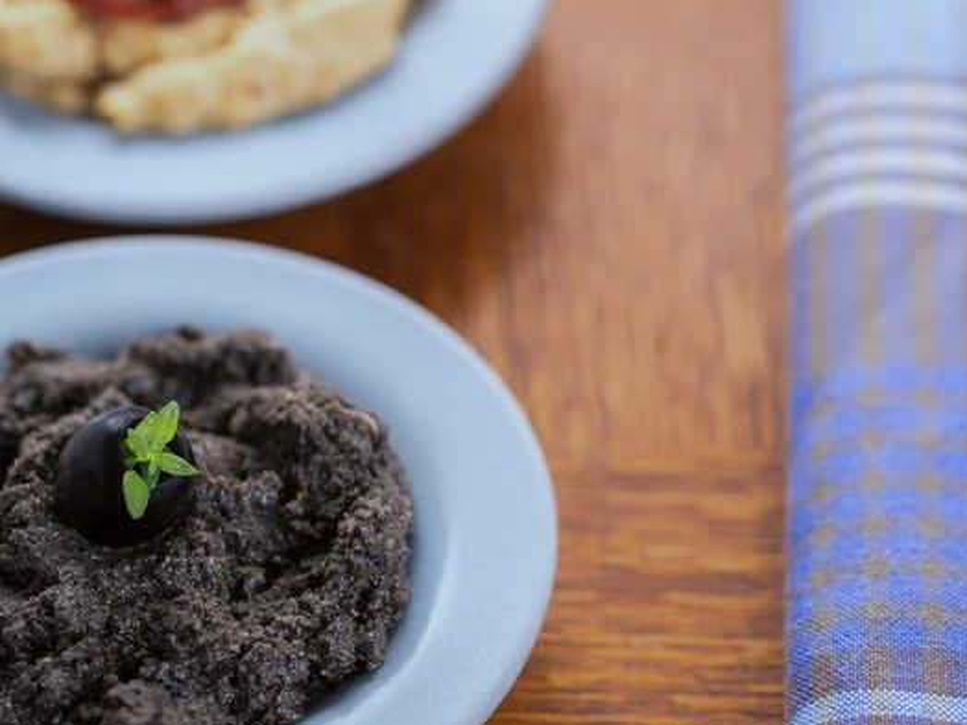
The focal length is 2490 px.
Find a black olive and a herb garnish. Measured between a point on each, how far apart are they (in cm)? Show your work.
Black olive: pixel (106, 484), depth ≈ 35.7 cm
Herb garnish: pixel (152, 458), depth ≈ 35.4 cm
Offset across the image ≈ 0.8 cm
Depth offset = 35.7 − 35.4 = 0.3 cm
Straight-line distance = √(offset across the image² + depth offset²) = √(0.8² + 0.3²) = 0.9 cm
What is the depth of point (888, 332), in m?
0.428
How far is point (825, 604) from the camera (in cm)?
39.3
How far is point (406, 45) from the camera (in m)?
0.473
